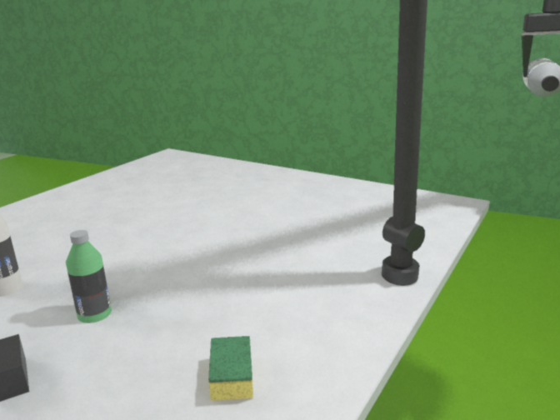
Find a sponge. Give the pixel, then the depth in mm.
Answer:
(230, 368), 682 mm

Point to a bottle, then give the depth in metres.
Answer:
[87,279], 0.816 metres

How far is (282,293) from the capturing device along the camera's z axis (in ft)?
3.056

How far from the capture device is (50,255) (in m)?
1.089

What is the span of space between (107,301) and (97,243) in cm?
31.9

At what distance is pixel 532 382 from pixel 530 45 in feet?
4.580

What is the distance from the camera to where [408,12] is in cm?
76.5

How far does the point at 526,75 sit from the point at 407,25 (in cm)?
44.5

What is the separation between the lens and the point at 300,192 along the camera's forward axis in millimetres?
1433

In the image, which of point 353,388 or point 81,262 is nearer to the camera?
point 353,388

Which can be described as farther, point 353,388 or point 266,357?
point 266,357

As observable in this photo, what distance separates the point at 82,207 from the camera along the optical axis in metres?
1.362

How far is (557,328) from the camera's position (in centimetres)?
221.4

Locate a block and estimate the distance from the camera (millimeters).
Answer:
(6,368), 667 millimeters

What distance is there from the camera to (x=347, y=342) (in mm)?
795

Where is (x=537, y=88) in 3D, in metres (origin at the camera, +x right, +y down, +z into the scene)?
(0.534, -0.252, 1.042)

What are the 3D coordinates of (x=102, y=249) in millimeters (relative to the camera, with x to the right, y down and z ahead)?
(-417, 93, 1113)

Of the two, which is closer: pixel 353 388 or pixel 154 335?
pixel 353 388

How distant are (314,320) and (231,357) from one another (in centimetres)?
19.9

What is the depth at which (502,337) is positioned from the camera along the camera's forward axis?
2.161 metres
